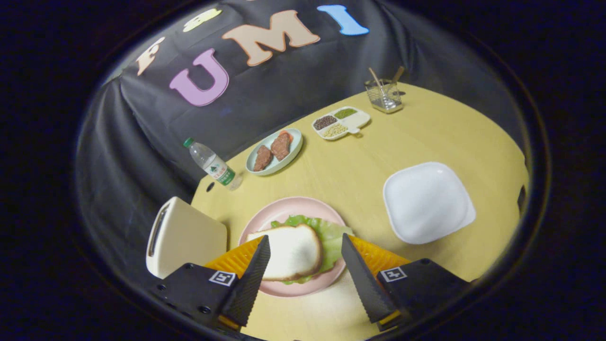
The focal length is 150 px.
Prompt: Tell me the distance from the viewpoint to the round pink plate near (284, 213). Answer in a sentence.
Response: The depth at the round pink plate near (284, 213) is 11.1 in.

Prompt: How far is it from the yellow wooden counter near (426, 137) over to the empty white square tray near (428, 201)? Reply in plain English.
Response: Straight-line distance, the yellow wooden counter near (426, 137) to the empty white square tray near (428, 201): 7.5 in.

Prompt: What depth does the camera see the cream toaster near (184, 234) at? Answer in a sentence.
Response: The camera sees the cream toaster near (184, 234) at a depth of 8.2 in.

